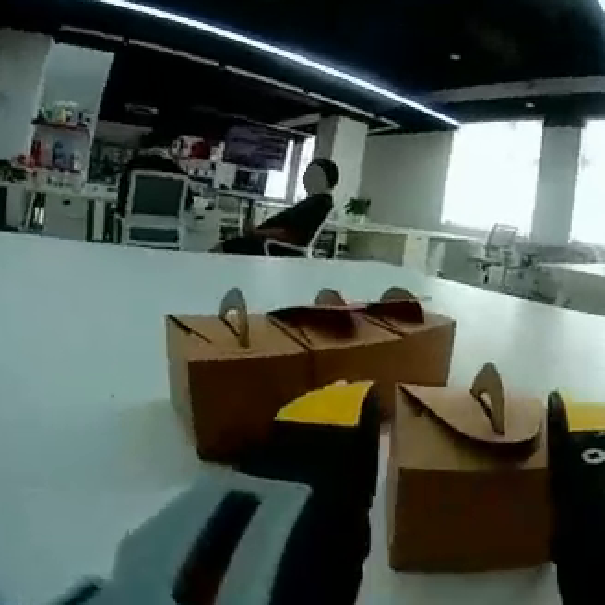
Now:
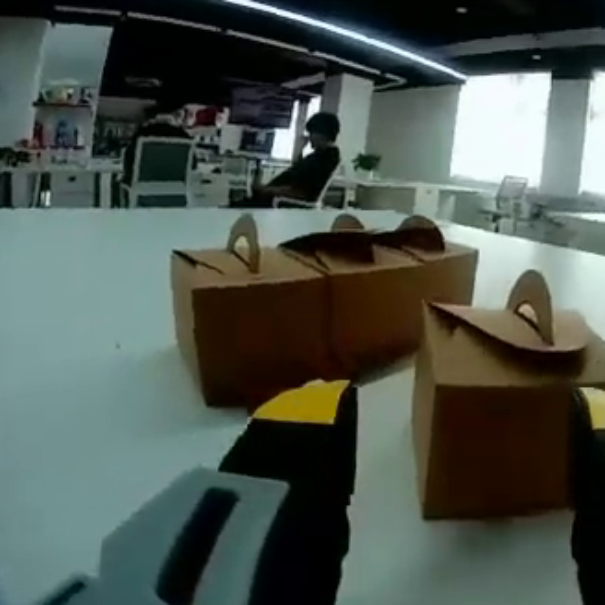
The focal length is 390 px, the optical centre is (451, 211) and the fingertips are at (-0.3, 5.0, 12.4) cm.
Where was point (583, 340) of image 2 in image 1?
[532, 430]
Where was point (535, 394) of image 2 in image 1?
[487, 477]
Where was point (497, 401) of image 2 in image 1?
[452, 482]
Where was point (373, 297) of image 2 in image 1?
[353, 371]
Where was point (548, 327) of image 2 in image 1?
[500, 418]
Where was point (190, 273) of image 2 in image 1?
[185, 341]
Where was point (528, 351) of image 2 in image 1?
[480, 441]
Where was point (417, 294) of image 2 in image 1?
[395, 368]
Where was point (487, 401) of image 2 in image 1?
[444, 482]
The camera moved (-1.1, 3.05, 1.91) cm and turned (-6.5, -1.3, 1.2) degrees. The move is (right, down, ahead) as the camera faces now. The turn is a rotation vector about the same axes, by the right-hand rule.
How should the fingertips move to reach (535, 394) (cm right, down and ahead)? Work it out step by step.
Same point in image 1: (487, 477)
Lens distortion: large, but it mostly cancels out here
Without the rotation = (487, 477) rotated by (6.5, 1.3, -1.2) degrees = (498, 416)
Parallax in x = 498 − 535 = -37 px
Pixels from centre = 498 − 451 = 47 px
Depth = (focal length × move right − pixels from centre × move ahead) / parallax = (390 × (-1.1) − 47 × 1.91) / (-37) = (-429 − 89.77) / (-37) = -518.77 / (-37) = 14.0 cm
Right of the camera ≈ 3.3 cm
Down from the camera ≈ 7.3 cm
Offset = (right, down, depth) − fingertips = (3.3, 7.3, 14.0) − (-0.3, 5.0, 12.4) = (3.6, 2.3, 1.6) cm
Would the fingertips close on that exact spot? no
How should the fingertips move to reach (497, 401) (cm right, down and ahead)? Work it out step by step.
Same point in image 1: (452, 482)
Lens distortion: large, but it mostly cancels out here
Without the rotation = (452, 482) rotated by (6.5, 1.3, -1.2) degrees = (465, 421)
Parallax in x = 465 − 497 = -32 px
Pixels from centre = 465 − 451 = 14 px
Depth = (focal length × move right − pixels from centre × move ahead) / parallax = (390 × (-1.1) − 14 × 1.91) / (-32) = (-429 − 26.74) / (-32) = -455.74 / (-32) = 14.2 cm
Right of the camera ≈ 1.8 cm
Down from the camera ≈ 7.6 cm
Offset = (right, down, depth) − fingertips = (1.8, 7.6, 14.2) − (-0.3, 5.0, 12.4) = (2.1, 2.6, 1.8) cm
Would the fingertips close on that exact spot? no
